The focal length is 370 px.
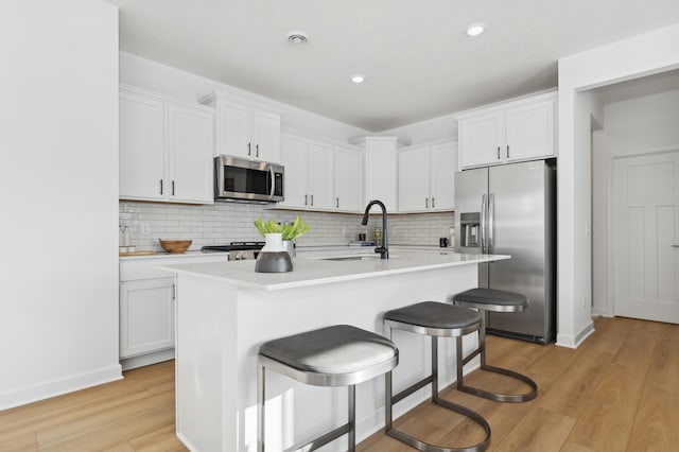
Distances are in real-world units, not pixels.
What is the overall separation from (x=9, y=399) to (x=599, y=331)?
534 centimetres

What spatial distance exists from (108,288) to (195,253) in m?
0.81

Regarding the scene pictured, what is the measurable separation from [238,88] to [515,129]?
10.4 ft

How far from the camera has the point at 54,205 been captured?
2.52 metres

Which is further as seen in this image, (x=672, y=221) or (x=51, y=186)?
(x=672, y=221)

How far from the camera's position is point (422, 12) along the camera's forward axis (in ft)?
9.17

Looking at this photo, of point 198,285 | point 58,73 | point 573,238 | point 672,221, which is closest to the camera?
point 198,285

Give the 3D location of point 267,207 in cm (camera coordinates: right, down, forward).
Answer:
(-89, -23, 457)

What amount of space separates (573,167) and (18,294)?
464cm

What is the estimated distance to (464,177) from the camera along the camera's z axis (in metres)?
4.33

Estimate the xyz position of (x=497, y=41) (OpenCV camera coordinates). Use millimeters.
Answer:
(1386, -1619, 3232)

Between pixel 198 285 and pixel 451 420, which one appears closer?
pixel 198 285

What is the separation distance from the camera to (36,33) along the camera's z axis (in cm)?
249

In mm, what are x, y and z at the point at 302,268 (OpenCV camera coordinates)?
(-185, 217, 1860)

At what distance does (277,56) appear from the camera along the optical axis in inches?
138

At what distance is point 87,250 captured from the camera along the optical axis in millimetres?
2662

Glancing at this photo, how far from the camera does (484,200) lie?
162 inches

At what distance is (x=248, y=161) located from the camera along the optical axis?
4.01m

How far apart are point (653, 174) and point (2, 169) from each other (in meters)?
6.44

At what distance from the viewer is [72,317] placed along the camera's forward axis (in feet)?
8.50

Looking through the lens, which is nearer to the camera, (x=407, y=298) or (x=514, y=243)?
(x=407, y=298)

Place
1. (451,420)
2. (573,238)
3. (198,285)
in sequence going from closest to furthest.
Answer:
1. (198,285)
2. (451,420)
3. (573,238)

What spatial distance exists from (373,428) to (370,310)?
2.14ft
